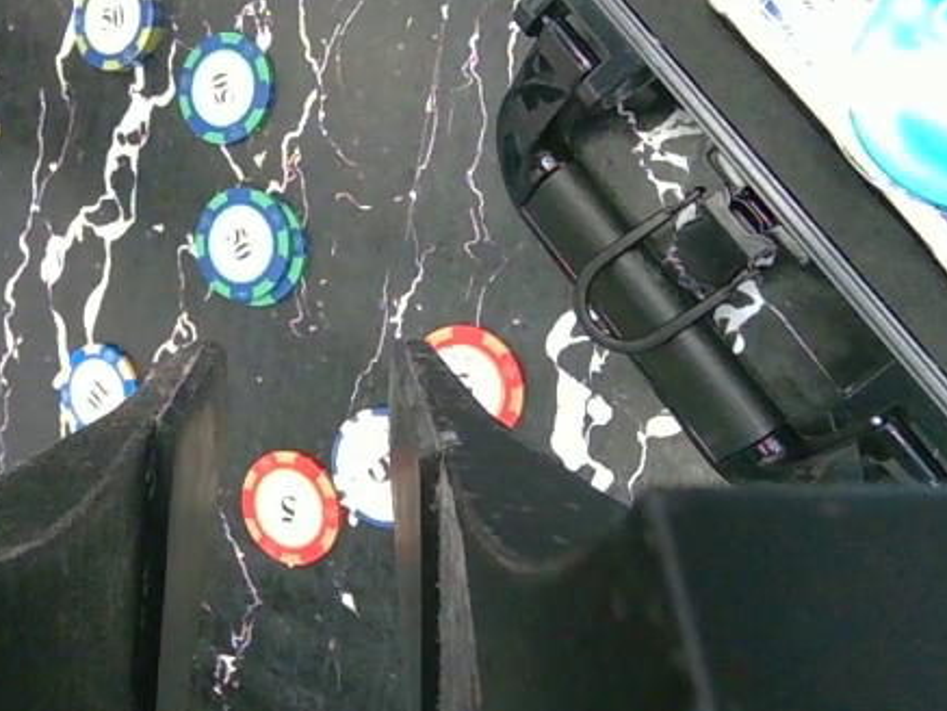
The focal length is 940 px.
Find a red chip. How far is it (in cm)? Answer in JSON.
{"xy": [289, 490], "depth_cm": 32.9}
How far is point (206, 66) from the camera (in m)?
0.340
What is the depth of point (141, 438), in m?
0.101
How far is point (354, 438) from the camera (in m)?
0.316
